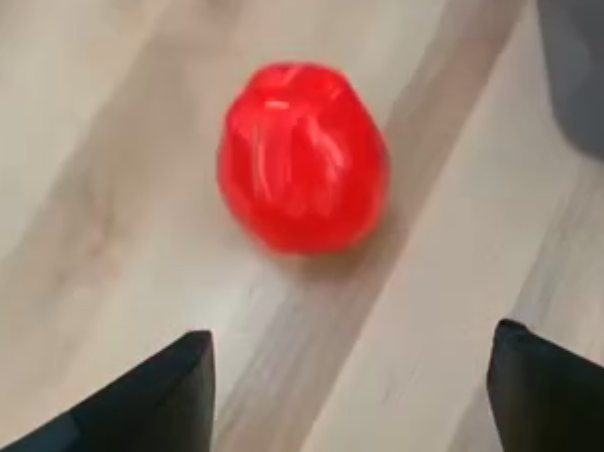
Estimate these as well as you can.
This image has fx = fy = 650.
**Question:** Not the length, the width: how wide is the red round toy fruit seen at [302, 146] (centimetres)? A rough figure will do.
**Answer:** roughly 5 centimetres

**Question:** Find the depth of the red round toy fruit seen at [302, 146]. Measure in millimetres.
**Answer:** roughly 191 millimetres

